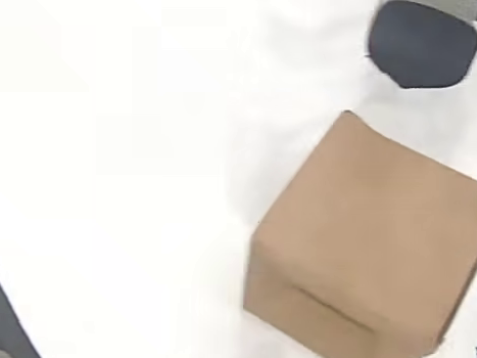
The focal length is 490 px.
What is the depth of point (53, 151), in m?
0.300
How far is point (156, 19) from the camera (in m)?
0.360
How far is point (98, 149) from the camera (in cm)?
30.3
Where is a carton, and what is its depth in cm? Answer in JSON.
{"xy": [375, 253], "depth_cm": 19.5}
